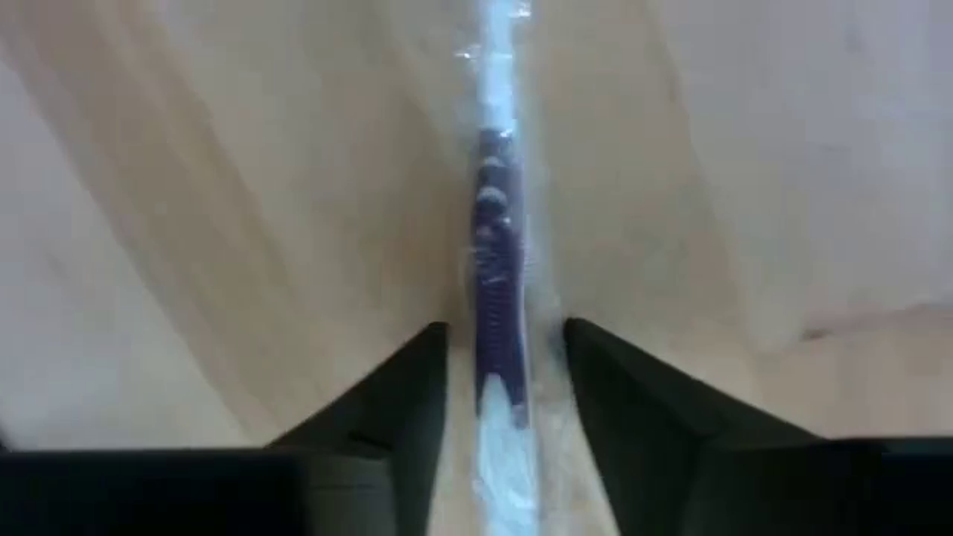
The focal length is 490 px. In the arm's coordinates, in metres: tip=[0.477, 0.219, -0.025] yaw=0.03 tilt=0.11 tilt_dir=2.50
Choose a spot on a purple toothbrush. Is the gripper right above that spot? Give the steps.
Purple toothbrush: at (495, 255)
Where the gripper would land: (521, 346)
Gap right in the picture ≈ -0.006 m
Gap up in the picture ≈ 0.022 m
Picture right, in the arm's axes = (cos(yaw), sin(yaw)) = (cos(0.03), sin(0.03)) = (1.000, 0.030)
Picture up, in the arm's axes = (-sin(yaw), cos(yaw)) = (-0.030, 1.000)
Move = gap right × picture right + gap up × picture up = -0.006 × (1.000, 0.030) + 0.022 × (-0.030, 1.000) = (-0.007, 0.022) m
Goal = tip + move = (0.477, 0.219) + (-0.007, 0.022) = (0.470, 0.241) m
Distance to move = √((-0.007)² + 0.022²) = 0.023 m
Lined up (within 0.02 m)? 0.023 ≥ 0.02, so no
